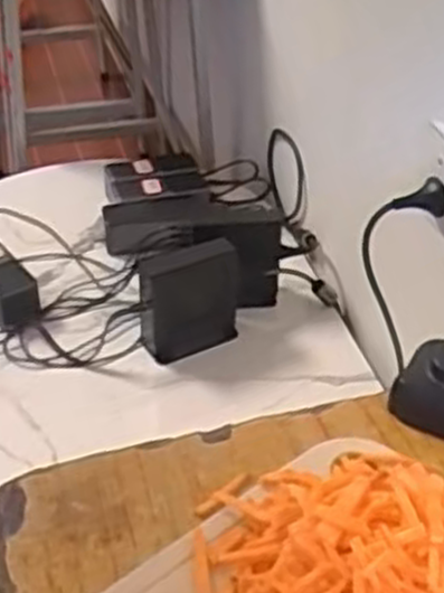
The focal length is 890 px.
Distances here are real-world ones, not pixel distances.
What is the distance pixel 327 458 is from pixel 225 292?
0.498m

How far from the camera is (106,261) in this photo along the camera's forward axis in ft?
3.137

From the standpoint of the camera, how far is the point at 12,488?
1.159 ft

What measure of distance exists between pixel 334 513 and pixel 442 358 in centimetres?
10.4

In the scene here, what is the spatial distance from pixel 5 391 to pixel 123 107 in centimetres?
60.7

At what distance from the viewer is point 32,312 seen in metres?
0.881

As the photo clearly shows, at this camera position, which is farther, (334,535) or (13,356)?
(13,356)

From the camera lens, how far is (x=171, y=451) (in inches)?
14.51

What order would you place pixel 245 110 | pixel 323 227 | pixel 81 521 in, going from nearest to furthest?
1. pixel 81 521
2. pixel 323 227
3. pixel 245 110

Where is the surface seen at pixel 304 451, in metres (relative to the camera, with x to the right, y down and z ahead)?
(0.034, 0.063, 0.367)

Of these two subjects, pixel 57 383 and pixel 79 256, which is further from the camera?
pixel 79 256

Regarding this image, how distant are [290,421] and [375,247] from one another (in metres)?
0.344

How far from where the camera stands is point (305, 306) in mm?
925

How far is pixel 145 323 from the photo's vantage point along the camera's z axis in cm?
86.5

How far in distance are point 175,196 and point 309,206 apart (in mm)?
143

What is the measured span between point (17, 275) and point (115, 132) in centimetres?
47.1

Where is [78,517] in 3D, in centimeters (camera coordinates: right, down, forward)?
(-5.3, 8.2, 34.3)

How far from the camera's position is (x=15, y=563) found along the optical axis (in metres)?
0.329

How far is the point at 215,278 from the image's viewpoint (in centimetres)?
84.0

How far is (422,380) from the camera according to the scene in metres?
0.378

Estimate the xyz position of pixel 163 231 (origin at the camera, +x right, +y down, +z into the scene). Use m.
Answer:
(-0.059, -0.067, 0.910)

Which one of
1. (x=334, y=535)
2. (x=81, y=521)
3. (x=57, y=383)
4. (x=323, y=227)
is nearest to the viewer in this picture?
(x=334, y=535)

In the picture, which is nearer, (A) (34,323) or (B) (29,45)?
(A) (34,323)
